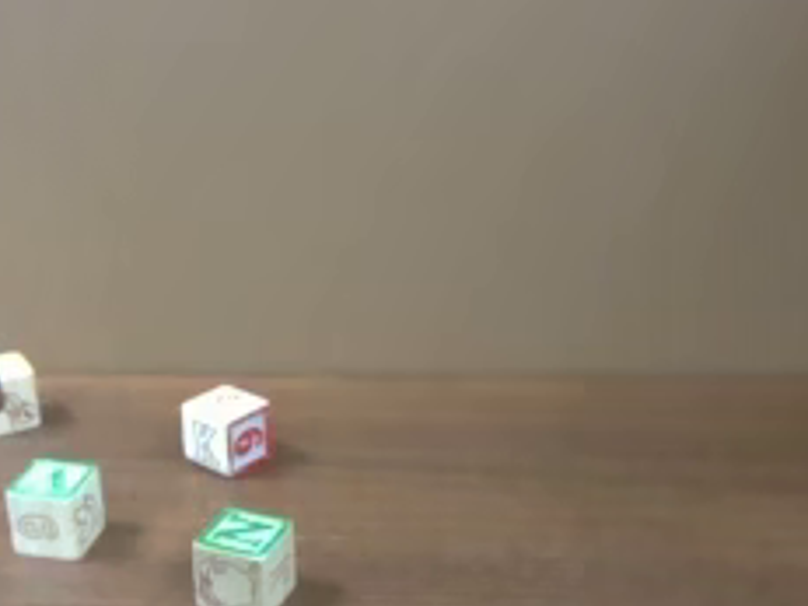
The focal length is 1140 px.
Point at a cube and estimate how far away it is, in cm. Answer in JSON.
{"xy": [246, 544], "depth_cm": 42.4}
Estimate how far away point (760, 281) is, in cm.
62.3
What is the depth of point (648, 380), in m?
0.634
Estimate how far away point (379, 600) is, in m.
0.441
